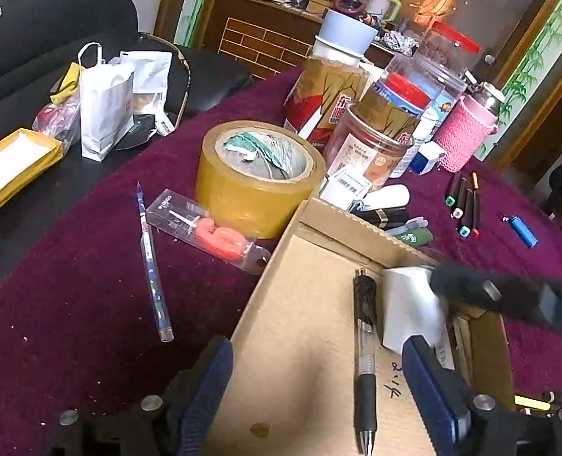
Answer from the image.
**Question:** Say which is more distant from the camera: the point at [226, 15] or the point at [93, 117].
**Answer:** point at [226, 15]

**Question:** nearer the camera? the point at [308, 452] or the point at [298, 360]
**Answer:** point at [308, 452]

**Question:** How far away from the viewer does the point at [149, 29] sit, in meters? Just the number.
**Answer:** 1.200

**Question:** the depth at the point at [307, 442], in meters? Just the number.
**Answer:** 0.145

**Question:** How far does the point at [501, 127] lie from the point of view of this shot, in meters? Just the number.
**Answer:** 1.133

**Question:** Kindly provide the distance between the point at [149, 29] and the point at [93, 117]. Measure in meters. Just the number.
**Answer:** 0.937

